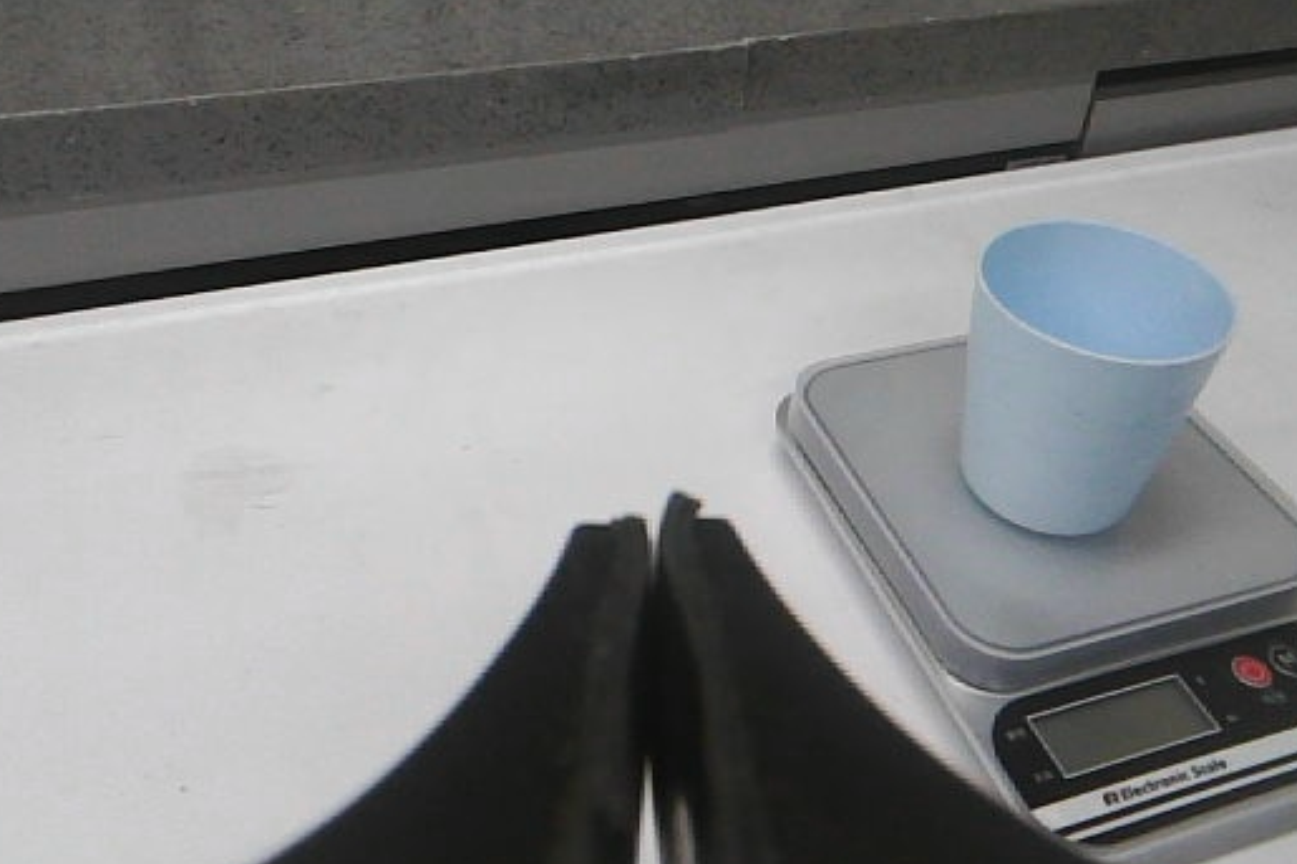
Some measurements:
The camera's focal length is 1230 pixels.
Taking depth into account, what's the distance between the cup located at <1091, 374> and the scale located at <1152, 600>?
8.7 centimetres
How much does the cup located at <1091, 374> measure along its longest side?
10.2 centimetres
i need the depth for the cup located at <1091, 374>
35.4 centimetres
